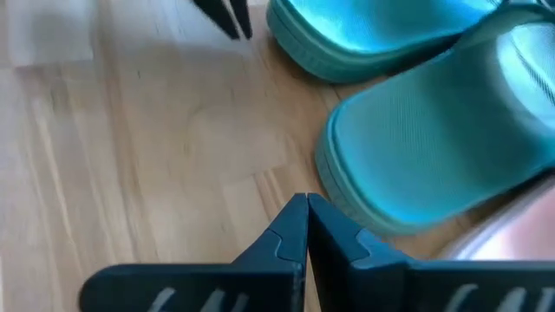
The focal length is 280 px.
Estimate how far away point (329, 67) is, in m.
0.162
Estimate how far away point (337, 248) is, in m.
0.065
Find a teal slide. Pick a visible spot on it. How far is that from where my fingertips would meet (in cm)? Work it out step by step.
Where the fingertips would meet: pixel (309, 205), depth ≈ 10.9 cm
Teal slide: pixel (438, 139), depth ≈ 16.3 cm
Ahead = object depth − fingertip depth = 16.3 − 10.9 = 5.4 cm
Right of the fingertips ≈ 8.1 cm
Down from the fingertips ≈ -3.0 cm
Straight-line distance = √(ahead² + right² + down²) = √(5.4² + 8.1² + (-3.0)²) = 10.2 cm
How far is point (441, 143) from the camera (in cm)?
16.2
